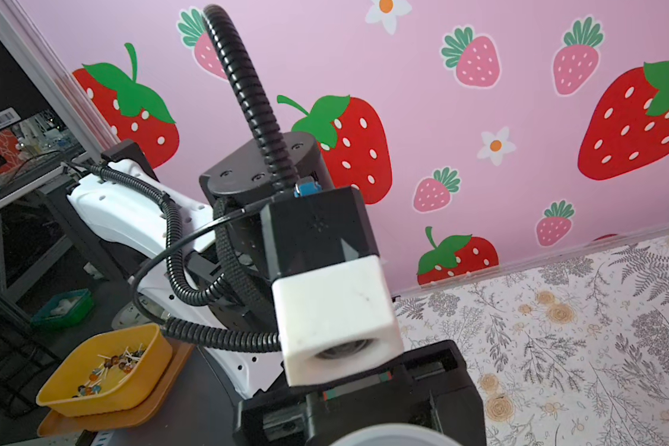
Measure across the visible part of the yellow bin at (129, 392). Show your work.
Physical size: about 26.3 cm
Edge pixels: (42, 386), (170, 360)
Apparent size = sqrt((170 - 42)^2 + (386 - 360)^2) = 131 px
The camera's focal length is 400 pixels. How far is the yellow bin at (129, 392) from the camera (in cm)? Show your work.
Distance = focal length * physical size / apparent size = 400 * 26.3 / 131 = 80.3 cm
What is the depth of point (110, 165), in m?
0.31
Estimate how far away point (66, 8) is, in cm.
55.5
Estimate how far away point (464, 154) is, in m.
0.67
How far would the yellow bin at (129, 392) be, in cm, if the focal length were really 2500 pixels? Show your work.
Distance = focal length * physical size / apparent size = 2500 * 26.3 / 131 = 501.9 cm
